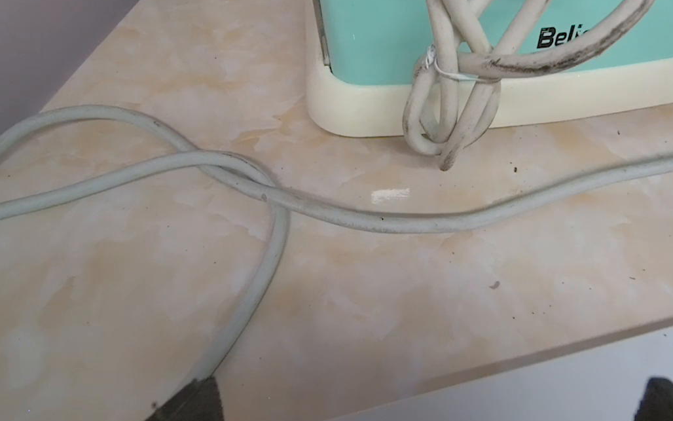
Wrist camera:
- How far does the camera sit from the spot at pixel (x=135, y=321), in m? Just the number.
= 0.201
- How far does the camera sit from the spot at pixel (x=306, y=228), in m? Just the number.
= 0.215
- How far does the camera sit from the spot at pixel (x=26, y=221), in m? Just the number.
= 0.237
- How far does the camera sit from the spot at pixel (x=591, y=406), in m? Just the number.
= 0.154
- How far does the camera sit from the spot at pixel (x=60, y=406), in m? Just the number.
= 0.186
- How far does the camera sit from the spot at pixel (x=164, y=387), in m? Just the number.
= 0.183
